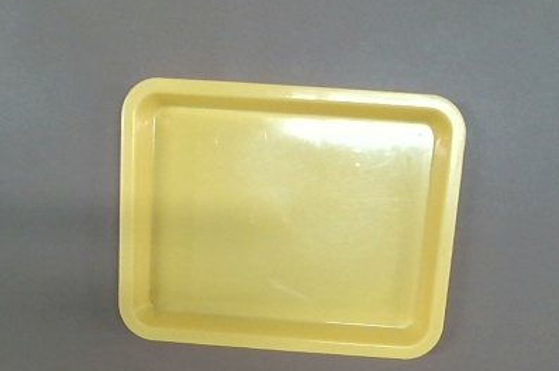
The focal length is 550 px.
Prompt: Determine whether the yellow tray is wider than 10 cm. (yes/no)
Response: yes

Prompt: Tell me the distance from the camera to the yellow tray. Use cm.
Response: 56.6

